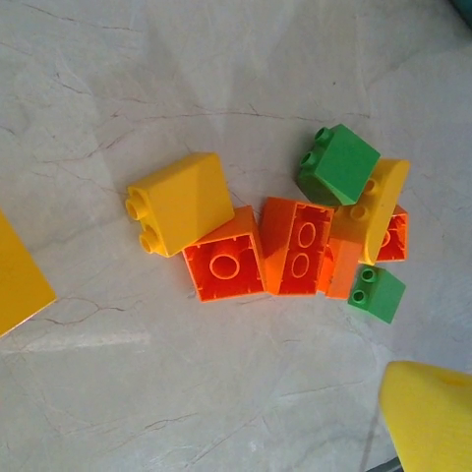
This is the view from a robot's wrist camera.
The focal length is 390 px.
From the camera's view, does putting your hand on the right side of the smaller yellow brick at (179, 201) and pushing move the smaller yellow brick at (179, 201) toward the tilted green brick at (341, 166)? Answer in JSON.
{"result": "no"}
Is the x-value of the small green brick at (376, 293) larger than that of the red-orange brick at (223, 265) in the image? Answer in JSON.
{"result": "yes"}
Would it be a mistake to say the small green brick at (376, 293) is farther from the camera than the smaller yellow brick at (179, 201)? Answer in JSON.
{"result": "no"}
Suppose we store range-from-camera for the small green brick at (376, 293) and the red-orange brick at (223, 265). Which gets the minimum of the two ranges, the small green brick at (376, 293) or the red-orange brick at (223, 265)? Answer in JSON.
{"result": "the red-orange brick"}
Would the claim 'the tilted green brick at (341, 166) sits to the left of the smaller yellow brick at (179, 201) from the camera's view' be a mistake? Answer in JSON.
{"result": "yes"}
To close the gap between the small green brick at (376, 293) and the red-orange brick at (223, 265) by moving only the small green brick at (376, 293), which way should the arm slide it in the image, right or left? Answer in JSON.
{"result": "left"}
